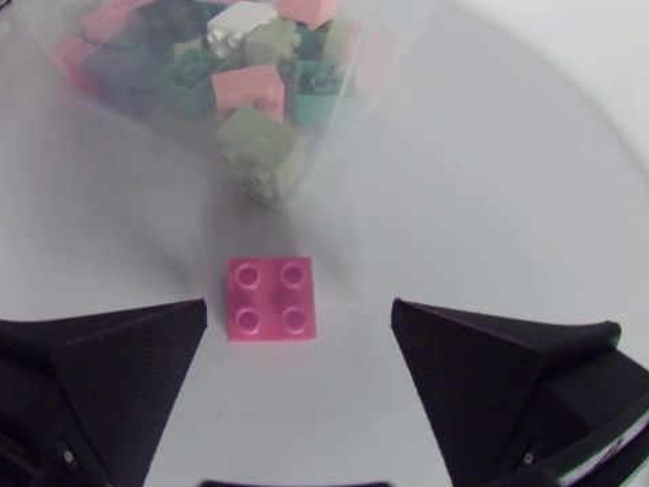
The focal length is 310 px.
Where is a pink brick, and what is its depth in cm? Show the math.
Pixel: (272, 298)
Edges: (226, 299), (313, 299)
Apparent size = 313 - 226 = 87 px
Actual size ≈ 3.1 cm
Depth = focal length · actual size / apparent size = 310 · 3.1 / 87 = 11.0 cm
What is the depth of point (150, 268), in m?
0.126
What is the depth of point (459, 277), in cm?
13.8
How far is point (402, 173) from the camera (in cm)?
15.9
